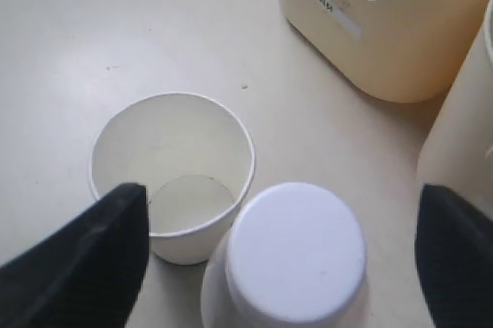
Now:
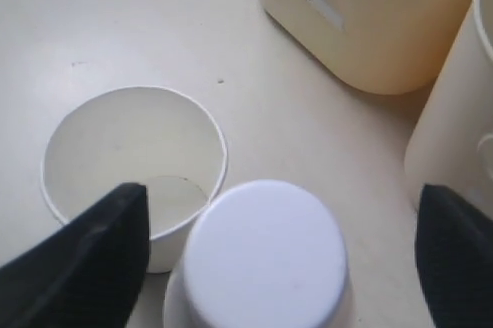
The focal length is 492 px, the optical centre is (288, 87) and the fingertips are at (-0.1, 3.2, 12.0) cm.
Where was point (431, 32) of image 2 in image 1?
[445, 45]
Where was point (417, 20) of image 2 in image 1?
[432, 34]
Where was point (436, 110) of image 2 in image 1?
[447, 121]
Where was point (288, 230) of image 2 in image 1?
[316, 225]
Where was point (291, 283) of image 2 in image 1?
[318, 271]
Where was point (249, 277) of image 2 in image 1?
[283, 265]
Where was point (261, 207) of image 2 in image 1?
[294, 205]
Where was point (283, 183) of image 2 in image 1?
[310, 185]
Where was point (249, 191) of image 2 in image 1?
[284, 191]
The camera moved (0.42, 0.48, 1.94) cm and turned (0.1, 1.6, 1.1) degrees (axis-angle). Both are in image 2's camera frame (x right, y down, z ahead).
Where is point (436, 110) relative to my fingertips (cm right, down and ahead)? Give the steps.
In image 1: (447, 121)
Lens distortion: small
Corrected for the turn = (447, 121) rotated by (-0.1, -1.6, -1.1) degrees = (433, 119)
Shift in y = 119 - 110 = 9 px, too small to triangulate
Estimated depth ≈ 22.2 cm
Right of the camera = (x - centre x) × depth / focal length = (436 - 288) × 22.2 / 492 = 6.7 cm
Down from the camera = (y - centre y) × depth / focal length = (110 - 87) × 22.2 / 492 = 1.0 cm
Offset = (right, down, depth) - fingertips = (6.7, 1.0, 22.2) - (-0.1, 3.2, 12.0) = (6.8, -2.2, 10.2) cm
Between the fingers? no
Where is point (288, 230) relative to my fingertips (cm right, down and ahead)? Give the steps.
In image 1: (316, 225)
Lens distortion: small
Corrected for the turn = (316, 225) rotated by (-0.1, -1.6, -1.1) degrees = (305, 225)
Shift in x = 305 - 288 = 17 px
Pixels from centre = 305 - 288 = 17 px
Depth = (focal length × move right - pixels from centre × move ahead) / shift = (492 × 0.42 - 17 × 1.94) / 17 = (206.64 - 32.98) / 17 = 173.66 / 17 = 10.2 cm
Right of the camera = (x - centre x) × depth / focal length = (288 - 288) × 10.2 / 492 = 0.0 cm
Down from the camera = (y - centre y) × depth / focal length = (230 - 87) × 10.2 / 492 = 3.0 cm
Offset = (right, down, depth) - fingertips = (0.0, 3.0, 10.2) - (-0.1, 3.2, 12.0) = (0.1, -0.2, -1.8) cm
Between the fingers? yes
